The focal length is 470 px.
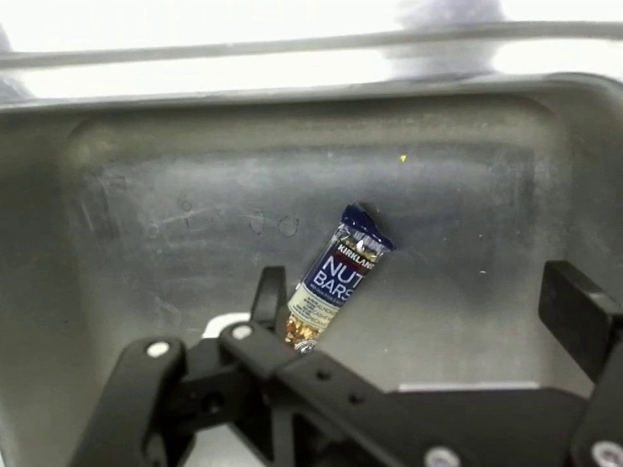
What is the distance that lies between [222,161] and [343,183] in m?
0.090

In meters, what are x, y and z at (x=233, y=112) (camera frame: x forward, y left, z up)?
(0.322, 0.053, 0.082)

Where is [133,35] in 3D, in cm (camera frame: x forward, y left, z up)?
(20.1, 7.5, 8.4)

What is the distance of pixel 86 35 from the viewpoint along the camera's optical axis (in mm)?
204

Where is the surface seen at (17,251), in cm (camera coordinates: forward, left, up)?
(30.0, 18.3, -1.1)

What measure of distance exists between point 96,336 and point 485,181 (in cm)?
32.0

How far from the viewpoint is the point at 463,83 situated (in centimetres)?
19.9

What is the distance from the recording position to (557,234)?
331 millimetres

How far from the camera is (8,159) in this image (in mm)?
280

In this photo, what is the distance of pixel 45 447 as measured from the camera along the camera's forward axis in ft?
1.075

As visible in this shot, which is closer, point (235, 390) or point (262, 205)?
point (235, 390)

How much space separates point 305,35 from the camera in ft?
0.634

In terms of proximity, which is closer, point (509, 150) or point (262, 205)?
point (509, 150)

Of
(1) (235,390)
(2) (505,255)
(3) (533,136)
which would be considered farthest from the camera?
(2) (505,255)

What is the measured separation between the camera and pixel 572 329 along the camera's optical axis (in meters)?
0.137

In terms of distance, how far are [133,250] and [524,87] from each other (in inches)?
11.74

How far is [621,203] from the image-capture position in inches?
9.48

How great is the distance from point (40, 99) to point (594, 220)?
1.011ft

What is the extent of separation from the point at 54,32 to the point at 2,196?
0.413 ft

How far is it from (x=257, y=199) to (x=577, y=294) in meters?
0.252

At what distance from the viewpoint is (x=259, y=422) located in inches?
4.28

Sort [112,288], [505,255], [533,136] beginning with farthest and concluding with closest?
1. [112,288]
2. [505,255]
3. [533,136]

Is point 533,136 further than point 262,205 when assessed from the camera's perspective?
No
